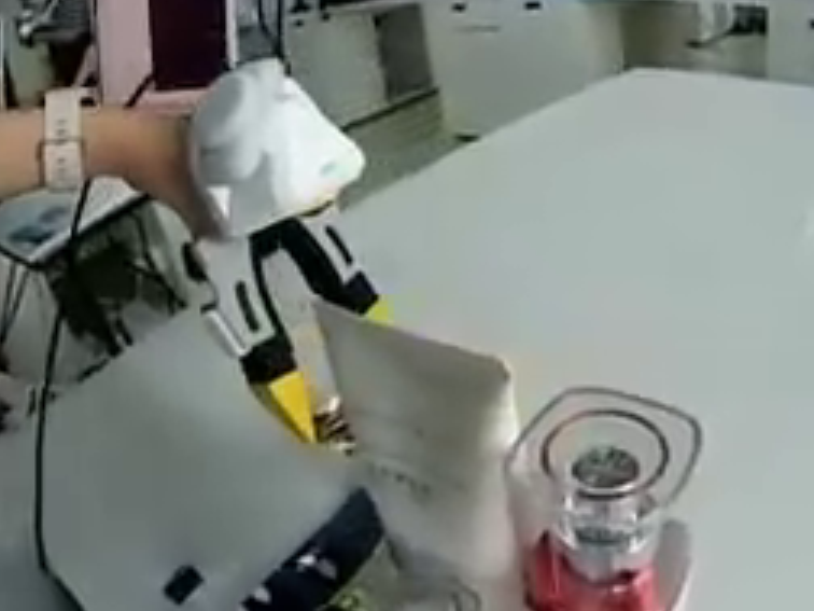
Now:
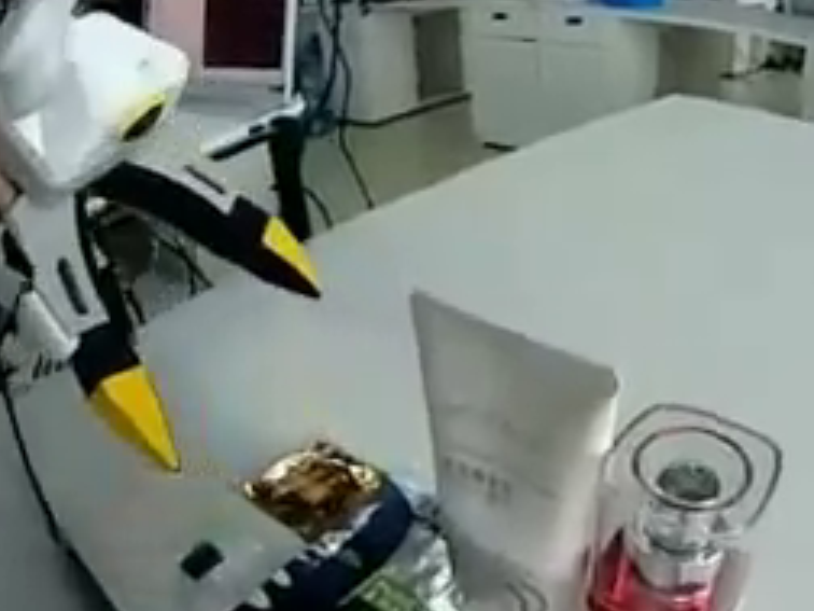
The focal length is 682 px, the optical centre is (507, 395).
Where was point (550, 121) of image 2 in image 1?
[515, 107]
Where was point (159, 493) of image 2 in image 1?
[145, 520]
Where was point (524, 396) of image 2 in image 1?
[424, 394]
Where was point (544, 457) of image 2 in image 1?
[453, 455]
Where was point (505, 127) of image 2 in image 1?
[472, 118]
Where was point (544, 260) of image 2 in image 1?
[507, 248]
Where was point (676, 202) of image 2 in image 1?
[639, 176]
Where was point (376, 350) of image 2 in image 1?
hidden
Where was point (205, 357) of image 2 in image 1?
[178, 381]
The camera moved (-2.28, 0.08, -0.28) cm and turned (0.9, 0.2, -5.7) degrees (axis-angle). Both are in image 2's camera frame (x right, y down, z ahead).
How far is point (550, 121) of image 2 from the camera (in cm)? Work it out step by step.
Same point in image 1: (515, 107)
Lens distortion: too large to triangulate
Estimated depth ~ 289.1 cm
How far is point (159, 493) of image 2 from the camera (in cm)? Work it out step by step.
Same point in image 1: (145, 520)
Lens distortion: too large to triangulate
Estimated depth ~ 37.1 cm
